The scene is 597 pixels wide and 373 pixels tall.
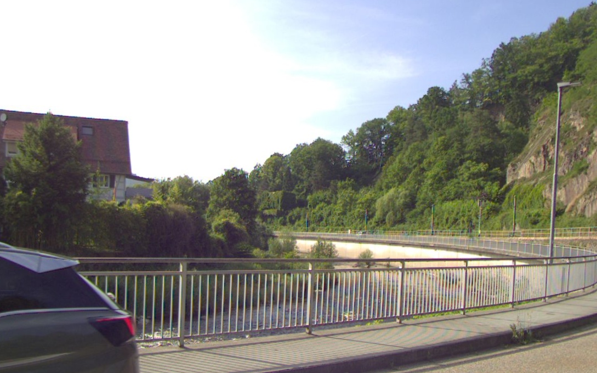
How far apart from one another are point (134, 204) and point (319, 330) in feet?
133

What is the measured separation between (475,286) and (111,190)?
50.2 metres

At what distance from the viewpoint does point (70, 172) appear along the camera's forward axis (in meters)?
40.1

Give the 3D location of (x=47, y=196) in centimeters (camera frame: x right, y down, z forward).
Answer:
(-1913, 71, 3959)

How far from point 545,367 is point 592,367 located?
60cm

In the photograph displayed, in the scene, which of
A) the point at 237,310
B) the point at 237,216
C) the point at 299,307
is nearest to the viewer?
the point at 237,310

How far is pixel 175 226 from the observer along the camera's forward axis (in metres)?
49.8

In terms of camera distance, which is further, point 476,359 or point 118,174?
point 118,174

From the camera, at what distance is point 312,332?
8803mm

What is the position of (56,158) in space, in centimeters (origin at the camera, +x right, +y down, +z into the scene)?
(-1903, -211, 4110)

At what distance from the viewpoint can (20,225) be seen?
38650 mm

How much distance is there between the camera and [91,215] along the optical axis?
1684 inches

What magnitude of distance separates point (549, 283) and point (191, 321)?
51.2ft

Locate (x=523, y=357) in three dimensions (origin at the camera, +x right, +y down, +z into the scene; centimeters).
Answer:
(340, 252, 841)

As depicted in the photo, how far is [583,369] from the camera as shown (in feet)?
24.7

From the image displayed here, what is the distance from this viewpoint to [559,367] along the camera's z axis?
7714mm

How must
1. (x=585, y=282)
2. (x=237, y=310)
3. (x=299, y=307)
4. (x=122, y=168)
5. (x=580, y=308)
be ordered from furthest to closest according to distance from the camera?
1. (x=122, y=168)
2. (x=585, y=282)
3. (x=580, y=308)
4. (x=299, y=307)
5. (x=237, y=310)

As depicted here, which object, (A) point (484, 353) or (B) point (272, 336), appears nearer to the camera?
(B) point (272, 336)

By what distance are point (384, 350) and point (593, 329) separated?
6366 millimetres

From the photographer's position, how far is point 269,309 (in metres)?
8.32

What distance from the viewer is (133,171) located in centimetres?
5848

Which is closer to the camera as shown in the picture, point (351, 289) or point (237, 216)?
point (351, 289)

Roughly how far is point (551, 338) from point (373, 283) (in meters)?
3.54
